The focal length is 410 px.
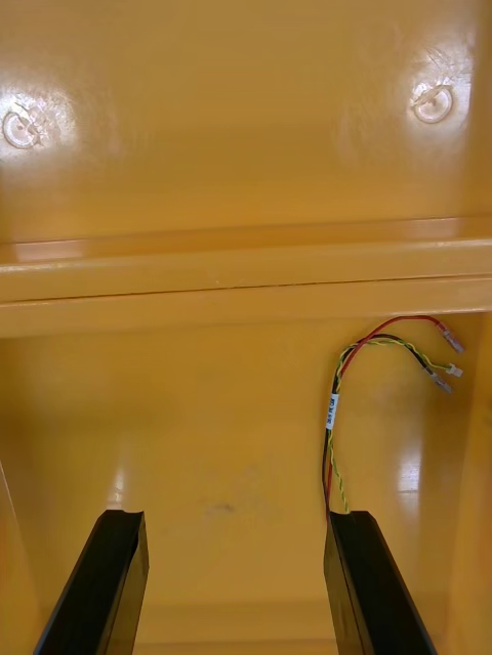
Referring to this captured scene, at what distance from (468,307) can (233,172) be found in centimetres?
12.9

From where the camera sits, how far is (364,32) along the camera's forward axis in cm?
19.0

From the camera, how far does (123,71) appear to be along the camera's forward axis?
0.196 m

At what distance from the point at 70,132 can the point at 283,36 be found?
0.115 meters

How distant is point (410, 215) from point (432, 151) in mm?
33

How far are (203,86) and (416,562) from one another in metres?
0.330

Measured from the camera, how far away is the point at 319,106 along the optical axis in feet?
0.656

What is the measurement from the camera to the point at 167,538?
0.277 metres

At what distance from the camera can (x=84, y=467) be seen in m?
0.261

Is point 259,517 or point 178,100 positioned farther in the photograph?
point 259,517

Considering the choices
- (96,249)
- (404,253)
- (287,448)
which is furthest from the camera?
(287,448)

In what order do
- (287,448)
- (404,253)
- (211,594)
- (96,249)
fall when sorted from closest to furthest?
(404,253) < (96,249) < (287,448) < (211,594)

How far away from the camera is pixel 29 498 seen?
0.880ft

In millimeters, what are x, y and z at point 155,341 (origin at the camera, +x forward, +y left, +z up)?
(236, 48, -8)

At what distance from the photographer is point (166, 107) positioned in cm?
20.0

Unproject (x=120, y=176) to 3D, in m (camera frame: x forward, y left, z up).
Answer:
(0.210, 0.061, 0.079)

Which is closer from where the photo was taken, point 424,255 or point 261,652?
point 424,255

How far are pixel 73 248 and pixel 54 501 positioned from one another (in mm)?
177

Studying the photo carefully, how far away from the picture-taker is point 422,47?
19.2cm

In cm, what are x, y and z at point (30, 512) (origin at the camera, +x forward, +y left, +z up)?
(27.1, 14.0, -12.6)

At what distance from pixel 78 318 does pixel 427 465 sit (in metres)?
0.230

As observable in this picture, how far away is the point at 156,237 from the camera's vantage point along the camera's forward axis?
0.211 meters

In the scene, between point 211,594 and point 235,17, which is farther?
point 211,594
